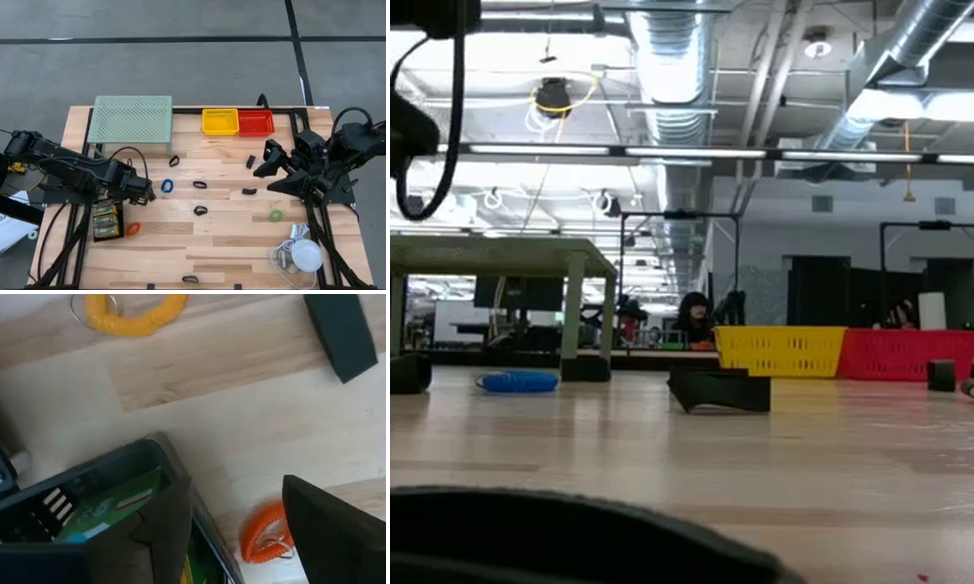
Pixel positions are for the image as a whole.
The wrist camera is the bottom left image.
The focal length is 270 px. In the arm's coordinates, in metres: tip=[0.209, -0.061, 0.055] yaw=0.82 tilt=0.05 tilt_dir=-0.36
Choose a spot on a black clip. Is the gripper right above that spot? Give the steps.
Black clip: pixel (341, 328)
Spot straight below the gripper: (230, 423)
Gap right in the image ≈ 0.055 m
Gap up in the image ≈ 0.057 m
Image right, in the arm's axes = (cos(yaw), sin(yaw)) = (cos(0.82), sin(0.82)) = (0.682, 0.731)
Image up, in the arm's axes = (-sin(yaw), cos(yaw)) = (-0.731, 0.682)
Move = gap right × image right + gap up × image up = 0.055 × (0.682, 0.731) + 0.057 × (-0.731, 0.682) = (-0.004, 0.079) m
New position = tip + move = (0.209, -0.061) + (-0.004, 0.079) = (0.205, 0.018) m
Distance to move = √((-0.004)² + 0.079²) = 0.079 m
Lined up (within 0.02 m)? 0.079 ≥ 0.02, so no
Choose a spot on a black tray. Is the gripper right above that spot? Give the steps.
Black tray: pixel (6, 502)
Spot straight below the gripper: (230, 423)
Gap right in the image ≈ -0.118 m
Gap up in the image ≈ -0.024 m
Image right, in the arm's axes = (cos(yaw), sin(yaw)) = (cos(0.82), sin(0.82)) = (0.682, 0.731)
Image up, in the arm's axes = (-sin(yaw), cos(yaw)) = (-0.731, 0.682)
Move = gap right × image right + gap up × image up = -0.118 × (0.682, 0.731) + (-0.024) × (-0.731, 0.682) = (-0.063, -0.103) m
New position = tip + move = (0.209, -0.061) + (-0.063, -0.103) = (0.146, -0.164) m
Distance to move = √((-0.063)² + (-0.103)²) = 0.121 m
Lined up (within 0.02 m)? 0.121 ≥ 0.02, so no
